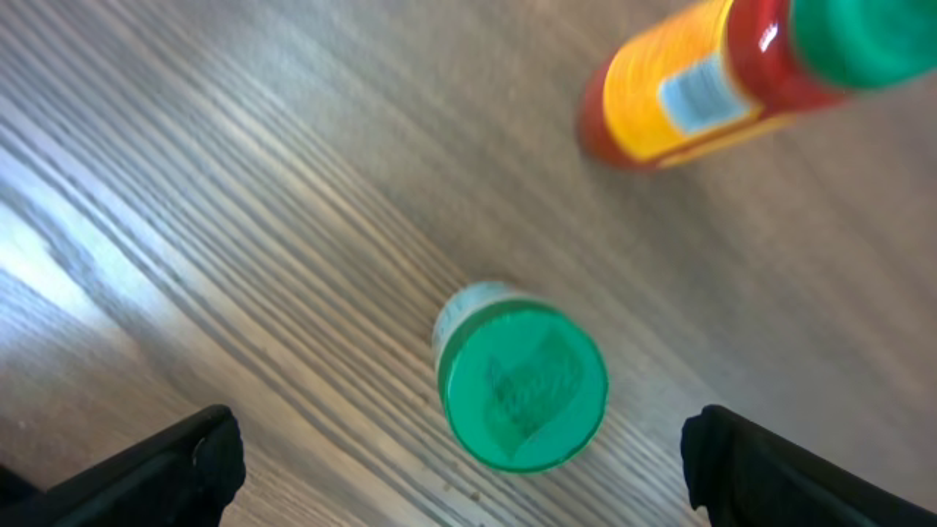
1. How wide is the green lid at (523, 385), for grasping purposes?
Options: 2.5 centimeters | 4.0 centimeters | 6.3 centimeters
6.3 centimeters
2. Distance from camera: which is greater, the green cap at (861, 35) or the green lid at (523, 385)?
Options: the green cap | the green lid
the green lid
